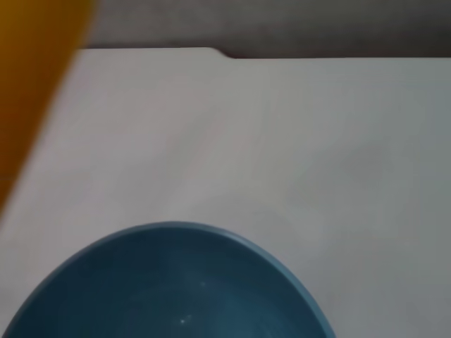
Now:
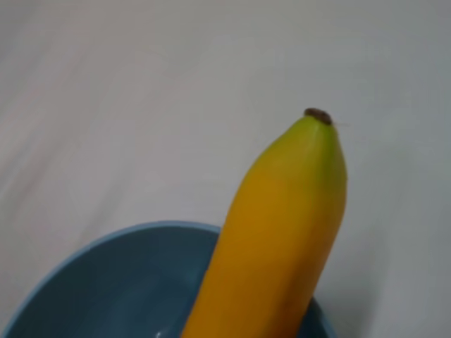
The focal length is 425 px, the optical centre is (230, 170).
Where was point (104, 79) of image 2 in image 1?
[164, 200]
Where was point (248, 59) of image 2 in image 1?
[294, 194]
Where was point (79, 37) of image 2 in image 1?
[143, 159]
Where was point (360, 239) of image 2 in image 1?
out of view
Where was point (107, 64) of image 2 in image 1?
[167, 186]
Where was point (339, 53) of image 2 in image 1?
[377, 196]
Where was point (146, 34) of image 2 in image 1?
[202, 161]
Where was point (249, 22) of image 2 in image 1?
[295, 159]
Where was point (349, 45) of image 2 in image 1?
[387, 190]
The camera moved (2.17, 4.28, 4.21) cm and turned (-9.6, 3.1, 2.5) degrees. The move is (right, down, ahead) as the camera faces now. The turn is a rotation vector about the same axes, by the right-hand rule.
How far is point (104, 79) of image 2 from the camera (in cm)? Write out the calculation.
In image 1: (164, 200)
Lens distortion: small
Corrected for the turn = (164, 200) rotated by (9.6, -3.1, -2.5) degrees = (140, 132)
Parallax in y = 132 - 79 = 53 px
Pixels from centre = 132 - 170 = -38 px
Depth = (focal length · move down - pixels from centre · move ahead) / parallax = (425 · 4.28 - (-38) · 4.21) / 53 = (1819 - (-159.98)) / 53 = 1978.98 / 53 = 37.3 cm
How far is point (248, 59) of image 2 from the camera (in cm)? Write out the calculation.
In image 1: (294, 194)
Lens distortion: small
Corrected for the turn = (294, 194) rotated by (9.6, -3.1, -2.5) degrees = (270, 120)
Parallax in y = 120 - 59 = 61 px
Pixels from centre = 120 - 170 = -50 px
Depth = (focal length · move down - pixels from centre · move ahead) / parallax = (425 · 4.28 - (-50) · 4.21) / 61 = (1819 - (-210.5)) / 61 = 2029.5 / 61 = 33.3 cm
